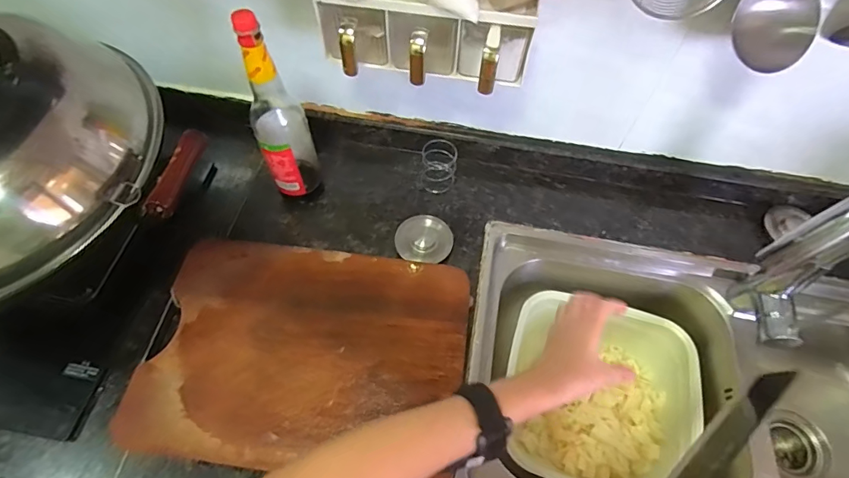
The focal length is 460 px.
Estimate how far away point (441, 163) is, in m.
0.680
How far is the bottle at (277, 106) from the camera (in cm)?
58.3
